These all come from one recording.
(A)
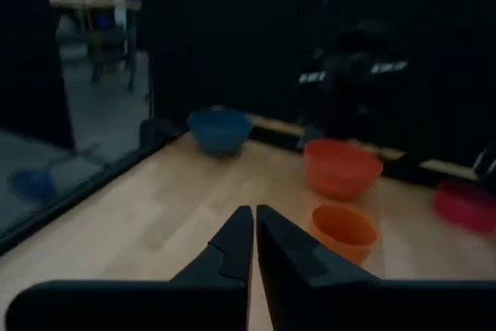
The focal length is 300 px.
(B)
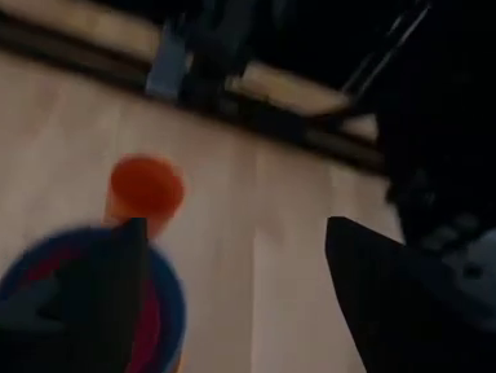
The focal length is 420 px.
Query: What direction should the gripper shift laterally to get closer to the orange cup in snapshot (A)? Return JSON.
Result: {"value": "right"}
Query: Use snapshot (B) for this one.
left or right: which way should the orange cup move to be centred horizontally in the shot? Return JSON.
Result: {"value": "right"}
